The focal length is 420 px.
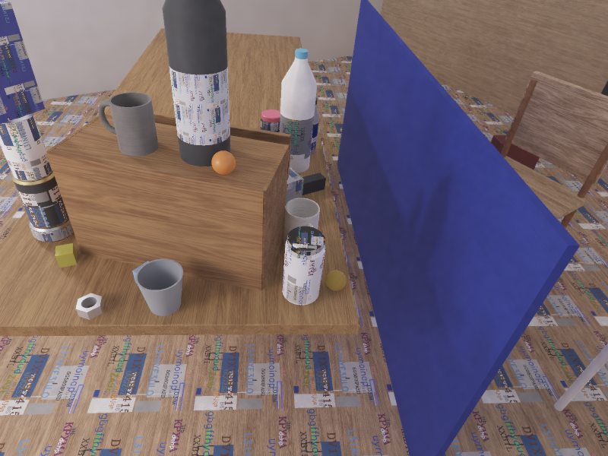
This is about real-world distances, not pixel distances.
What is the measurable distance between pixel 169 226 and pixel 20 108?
0.31 m

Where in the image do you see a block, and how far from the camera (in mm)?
(313, 183), 1068 mm

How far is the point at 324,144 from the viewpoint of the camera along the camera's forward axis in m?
2.92

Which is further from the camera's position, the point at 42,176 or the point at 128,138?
the point at 42,176

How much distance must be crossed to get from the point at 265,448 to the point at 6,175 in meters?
2.09

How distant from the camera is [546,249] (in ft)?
2.33

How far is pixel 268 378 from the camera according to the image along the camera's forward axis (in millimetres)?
1504

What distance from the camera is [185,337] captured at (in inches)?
63.42

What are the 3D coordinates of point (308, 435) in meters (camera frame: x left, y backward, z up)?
(-0.016, -1.358, -0.668)

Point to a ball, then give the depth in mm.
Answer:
[336, 280], 801 mm

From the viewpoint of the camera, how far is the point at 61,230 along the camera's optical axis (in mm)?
863

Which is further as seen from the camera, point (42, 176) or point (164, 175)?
point (42, 176)

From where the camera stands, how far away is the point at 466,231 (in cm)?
98.9

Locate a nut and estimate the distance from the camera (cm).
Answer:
[91, 310], 72.0 cm

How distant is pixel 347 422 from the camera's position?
1399 millimetres

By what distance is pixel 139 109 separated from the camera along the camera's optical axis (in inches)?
26.66

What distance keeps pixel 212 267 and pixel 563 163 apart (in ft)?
5.36

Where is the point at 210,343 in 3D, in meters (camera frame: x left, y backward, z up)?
(0.356, -1.598, -0.437)

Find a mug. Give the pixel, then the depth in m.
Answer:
(131, 122), 0.684 m

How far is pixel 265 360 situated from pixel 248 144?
1.01 meters

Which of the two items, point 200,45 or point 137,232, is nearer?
point 200,45
